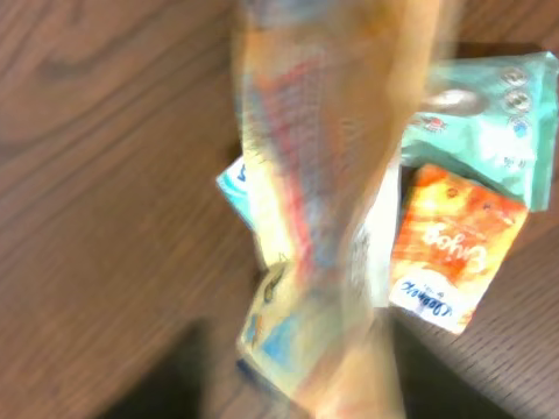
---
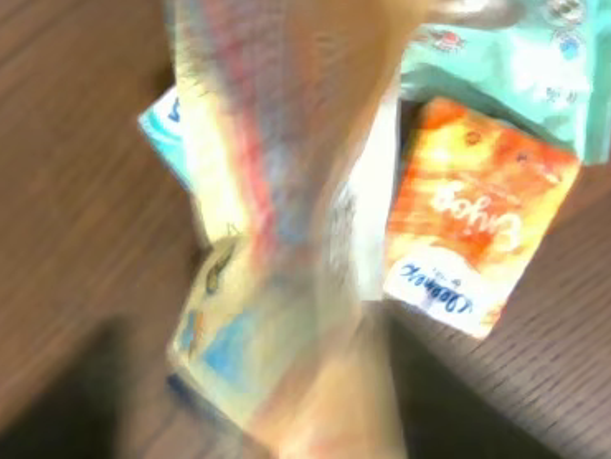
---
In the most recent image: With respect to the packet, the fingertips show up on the left side of the frame.
